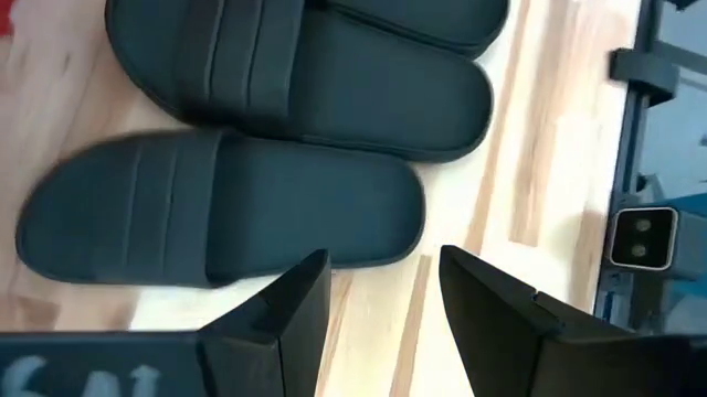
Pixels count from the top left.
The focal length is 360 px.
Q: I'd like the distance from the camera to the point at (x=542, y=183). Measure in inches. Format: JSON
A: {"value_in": 11.4}
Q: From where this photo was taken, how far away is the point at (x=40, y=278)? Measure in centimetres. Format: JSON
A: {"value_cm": 23.0}
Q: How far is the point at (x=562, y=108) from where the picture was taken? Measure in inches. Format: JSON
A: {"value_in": 11.8}
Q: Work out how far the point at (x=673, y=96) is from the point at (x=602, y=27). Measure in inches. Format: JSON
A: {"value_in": 3.4}
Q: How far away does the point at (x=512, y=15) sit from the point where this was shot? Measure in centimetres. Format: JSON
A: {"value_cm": 30.5}
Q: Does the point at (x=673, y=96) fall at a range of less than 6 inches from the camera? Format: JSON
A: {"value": false}
